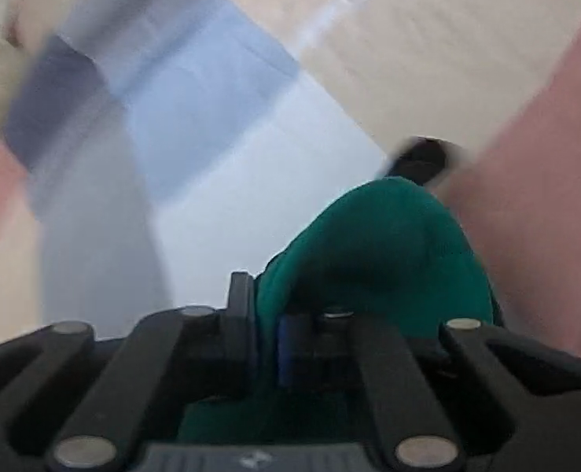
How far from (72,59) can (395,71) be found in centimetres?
44.9

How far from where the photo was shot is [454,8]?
331 millimetres

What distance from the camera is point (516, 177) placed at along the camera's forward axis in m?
0.246

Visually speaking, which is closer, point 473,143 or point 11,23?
point 473,143

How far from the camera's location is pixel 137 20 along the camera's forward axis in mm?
605

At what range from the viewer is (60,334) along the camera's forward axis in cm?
8.9

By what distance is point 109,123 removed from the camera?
1.932ft

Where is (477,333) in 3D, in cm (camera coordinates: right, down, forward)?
(3.1, 1.7, 9.2)

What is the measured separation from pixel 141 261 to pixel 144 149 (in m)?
0.134

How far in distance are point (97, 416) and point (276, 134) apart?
34.1 cm

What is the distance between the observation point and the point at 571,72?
0.814 feet

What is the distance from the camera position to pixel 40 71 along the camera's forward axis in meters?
0.656

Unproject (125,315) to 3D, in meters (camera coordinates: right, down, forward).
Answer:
(-0.113, 0.057, 0.392)

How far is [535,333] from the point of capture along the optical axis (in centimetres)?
20.4

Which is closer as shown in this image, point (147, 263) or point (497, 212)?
point (497, 212)

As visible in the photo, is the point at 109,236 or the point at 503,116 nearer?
the point at 503,116

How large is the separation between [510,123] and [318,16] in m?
0.229

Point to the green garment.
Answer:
(375, 256)
